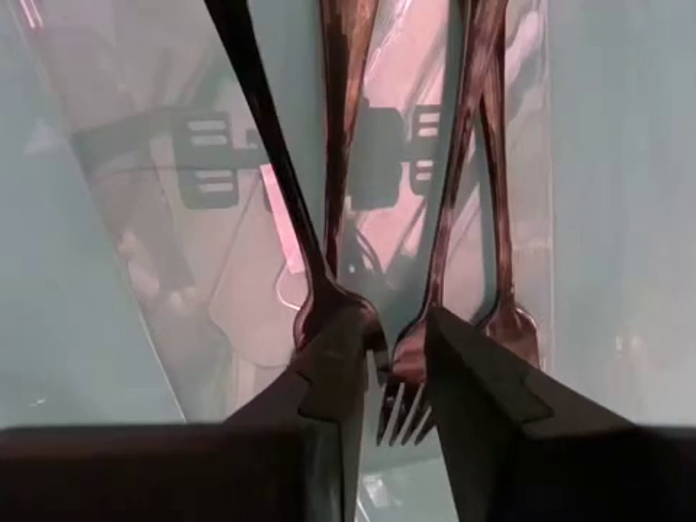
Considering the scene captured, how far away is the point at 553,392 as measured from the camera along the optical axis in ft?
0.22

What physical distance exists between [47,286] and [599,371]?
215 mm

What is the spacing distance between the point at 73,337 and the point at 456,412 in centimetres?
14.7

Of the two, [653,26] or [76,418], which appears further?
[76,418]

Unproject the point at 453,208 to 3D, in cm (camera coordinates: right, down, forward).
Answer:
(3.6, -1.8, 16.2)

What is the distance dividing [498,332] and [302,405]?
13.0cm

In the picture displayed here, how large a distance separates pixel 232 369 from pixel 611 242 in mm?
149

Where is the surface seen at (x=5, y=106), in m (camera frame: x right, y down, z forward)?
(-0.103, -0.046, 0.139)

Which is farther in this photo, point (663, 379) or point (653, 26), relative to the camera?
point (663, 379)

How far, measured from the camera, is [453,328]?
9.4 cm

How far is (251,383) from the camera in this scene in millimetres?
184

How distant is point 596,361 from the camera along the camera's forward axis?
0.631 feet

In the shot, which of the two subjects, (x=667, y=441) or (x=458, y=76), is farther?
(x=458, y=76)

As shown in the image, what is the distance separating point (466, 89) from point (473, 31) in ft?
0.05

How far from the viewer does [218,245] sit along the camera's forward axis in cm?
16.1

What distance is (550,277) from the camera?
0.576 ft

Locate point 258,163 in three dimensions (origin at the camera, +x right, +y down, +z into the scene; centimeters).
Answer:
(-2.9, -3.2, 15.2)

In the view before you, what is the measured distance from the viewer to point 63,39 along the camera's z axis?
0.13 m

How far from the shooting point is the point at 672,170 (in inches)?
6.43

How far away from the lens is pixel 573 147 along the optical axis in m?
0.16

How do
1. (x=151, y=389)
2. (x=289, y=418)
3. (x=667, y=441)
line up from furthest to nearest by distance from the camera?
1. (x=151, y=389)
2. (x=289, y=418)
3. (x=667, y=441)

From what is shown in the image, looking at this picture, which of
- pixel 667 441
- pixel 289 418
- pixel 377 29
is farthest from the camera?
pixel 377 29

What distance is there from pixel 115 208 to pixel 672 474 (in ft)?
0.52
